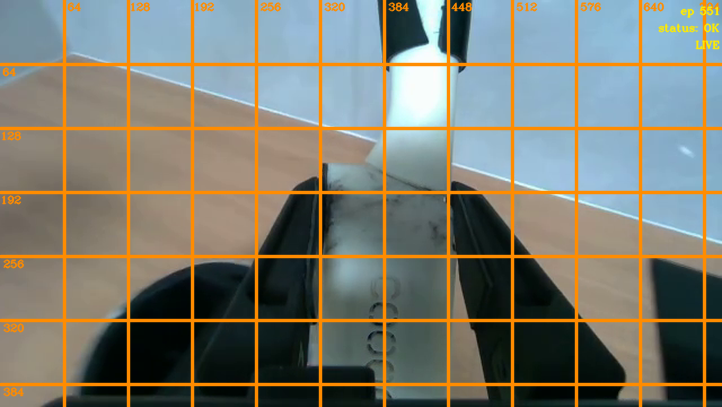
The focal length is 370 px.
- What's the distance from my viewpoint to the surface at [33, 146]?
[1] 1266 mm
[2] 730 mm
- [2] 730 mm
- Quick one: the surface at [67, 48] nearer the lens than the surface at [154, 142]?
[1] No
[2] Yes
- [1] No
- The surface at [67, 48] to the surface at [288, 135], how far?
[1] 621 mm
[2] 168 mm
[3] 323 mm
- [1] 621 mm
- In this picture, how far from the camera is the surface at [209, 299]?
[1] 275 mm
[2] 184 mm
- [1] 275 mm
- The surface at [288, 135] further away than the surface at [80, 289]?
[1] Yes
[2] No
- [1] Yes
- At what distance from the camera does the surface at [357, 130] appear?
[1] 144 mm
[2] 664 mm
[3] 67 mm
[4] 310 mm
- [2] 664 mm
